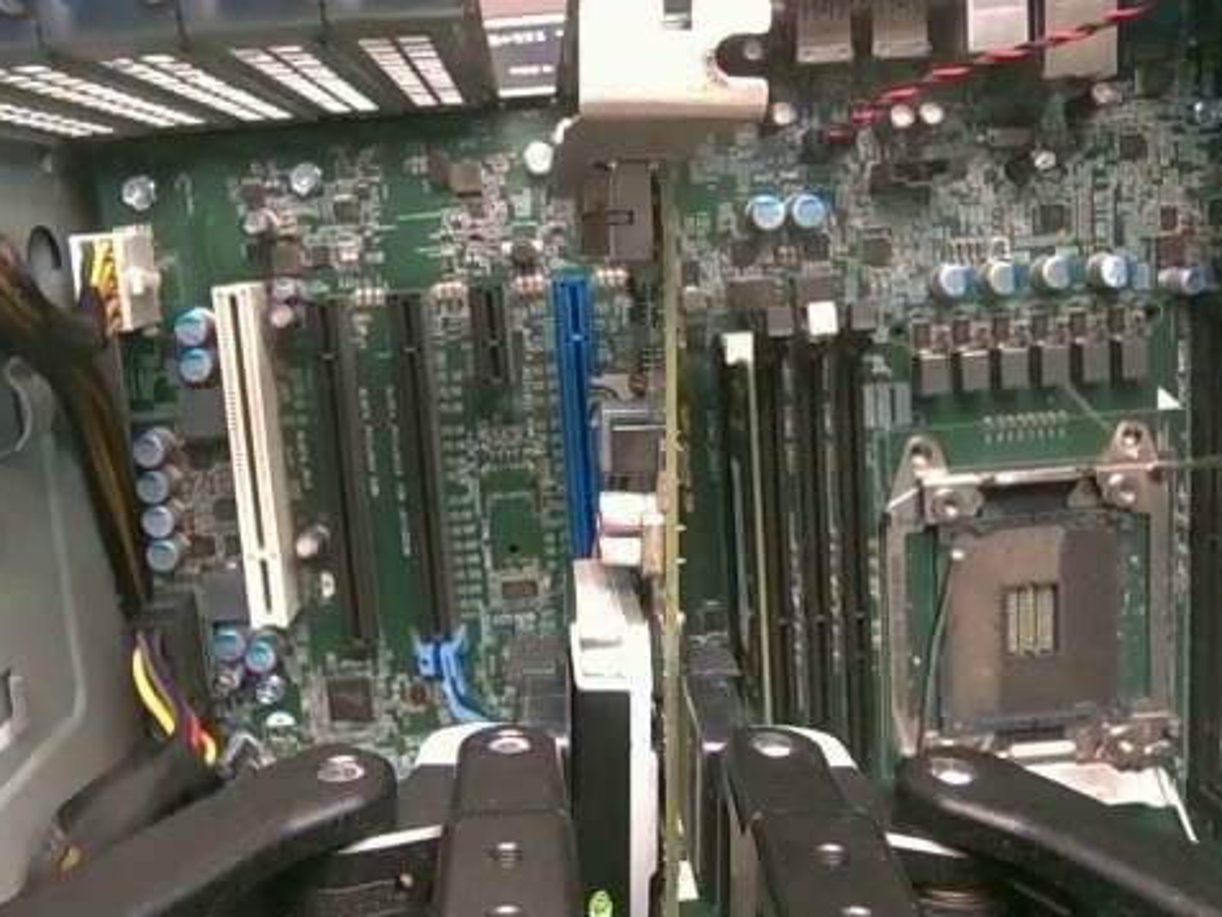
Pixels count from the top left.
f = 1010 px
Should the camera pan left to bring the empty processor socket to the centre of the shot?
no

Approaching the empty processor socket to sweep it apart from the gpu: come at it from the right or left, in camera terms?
left

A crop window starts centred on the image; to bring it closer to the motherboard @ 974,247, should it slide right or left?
right

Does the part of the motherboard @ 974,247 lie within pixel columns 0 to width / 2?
no

